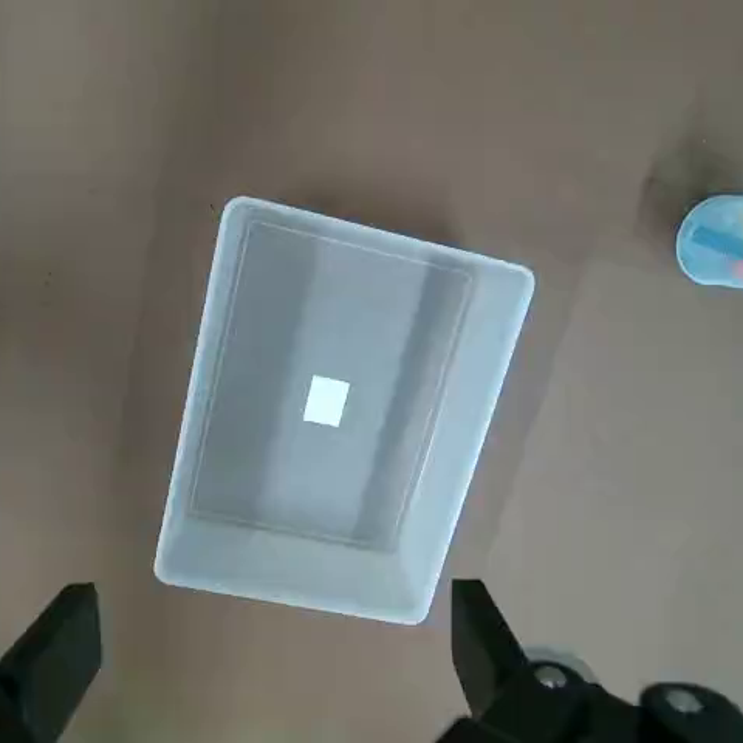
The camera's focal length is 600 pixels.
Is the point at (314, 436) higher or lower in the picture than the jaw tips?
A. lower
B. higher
B.

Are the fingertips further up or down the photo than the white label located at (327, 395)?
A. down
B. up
A.

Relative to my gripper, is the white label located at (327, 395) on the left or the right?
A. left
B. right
B.

